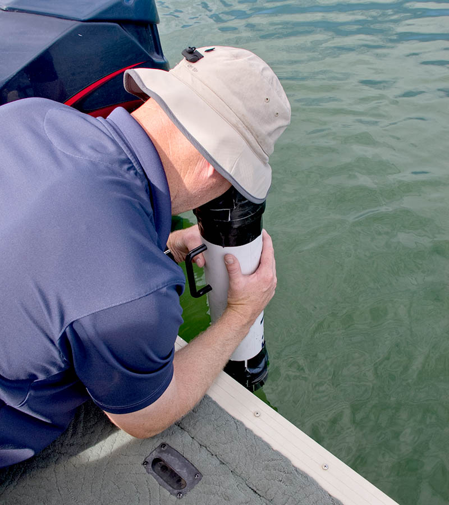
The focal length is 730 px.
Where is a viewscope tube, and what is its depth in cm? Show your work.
Pixel: (245, 244)
Edge pixels: (225, 192), (250, 389)
Apparent span = √((250 - 225)² + (389 - 192)²) = 199 px
Physical span ≈ 34.8 cm
Distance from the camera = focal length × physical span / apparent span = 730 × 34.8 / 199 = 127.7 cm
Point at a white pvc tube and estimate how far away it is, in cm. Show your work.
Pixel: (223, 286)
Edge pixels: (226, 248), (245, 360)
Apparent span = √((245 - 226)² + (360 - 248)²) = 114 px
Physical span ≈ 20.8 cm
Distance from the camera = focal length × physical span / apparent span = 730 × 20.8 / 114 = 133.2 cm
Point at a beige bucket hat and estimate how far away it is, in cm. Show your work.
Pixel: (223, 111)
Edge pixels: (175, 66), (270, 167)
Apparent span = √((270 - 175)² + (167 - 66)²) = 139 px
Physical span ≈ 21.4 cm
Distance from the camera = focal length × physical span / apparent span = 730 × 21.4 / 139 = 112.4 cm
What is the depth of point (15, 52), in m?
1.598
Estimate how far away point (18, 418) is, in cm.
110.0
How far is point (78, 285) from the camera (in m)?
0.961
